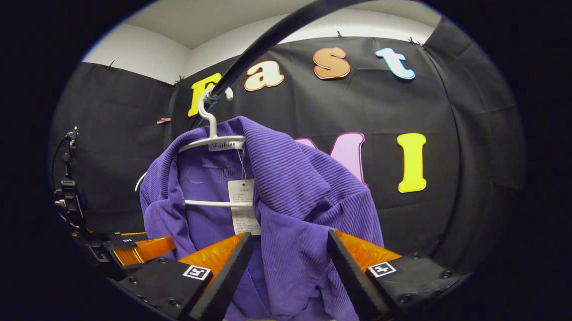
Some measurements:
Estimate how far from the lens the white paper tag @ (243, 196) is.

Looks like 8.0 inches.

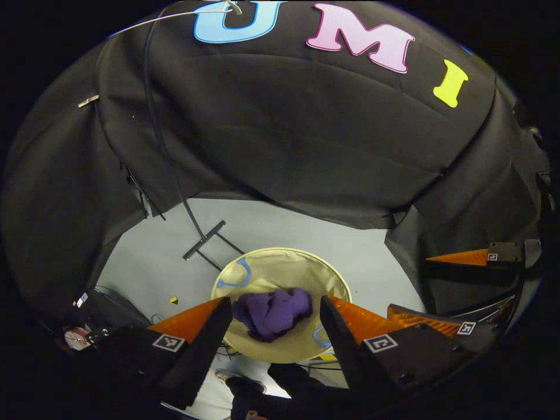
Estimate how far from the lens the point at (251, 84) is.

Looks like 18.2 inches.

